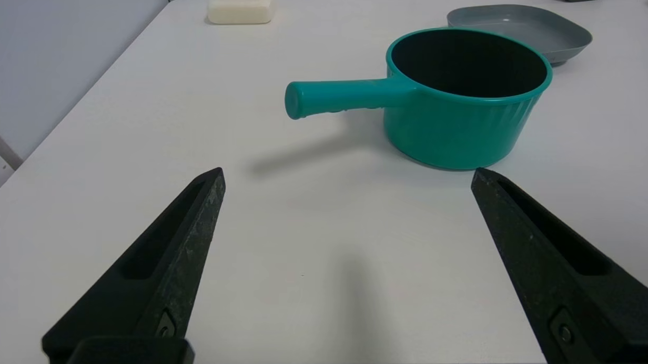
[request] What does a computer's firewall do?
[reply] Blocks unwanted network traffic
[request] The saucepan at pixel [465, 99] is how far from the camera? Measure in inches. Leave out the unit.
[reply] 8.1
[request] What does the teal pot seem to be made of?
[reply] Plastic, by the look of it
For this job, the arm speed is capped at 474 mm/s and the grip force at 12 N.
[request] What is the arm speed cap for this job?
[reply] 474 mm/s
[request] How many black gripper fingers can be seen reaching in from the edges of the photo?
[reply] There are two black gripper fingers.
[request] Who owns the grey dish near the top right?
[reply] Can't tell from the photo
